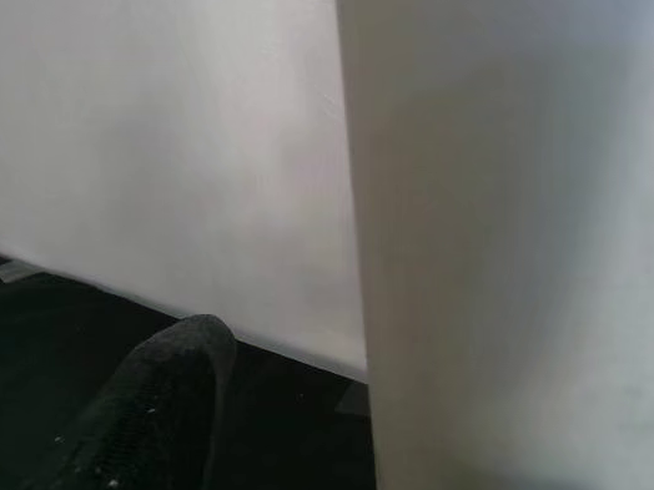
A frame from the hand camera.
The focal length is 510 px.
1. Estimate the camera's range to pixel column 190, row 6.
The range from the camera to pixel column 190, row 6 is 14.1 inches.
2. Judging from the image, how far is pixel column 190, row 6 from pixel column 308, row 393?
The distance of pixel column 190, row 6 from pixel column 308, row 393 is about 11.6 inches.
3. how far away is pixel column 308, row 393 from the camera in this shot
The camera is separated from pixel column 308, row 393 by 15.7 inches.
4. From this vantage point, how far off is pixel column 130, row 241?
Looking through the camera, pixel column 130, row 241 is about 19.4 inches away.
5. Is pixel column 301, row 422 less than 30 inches out from the lens? Answer yes or no.
Yes
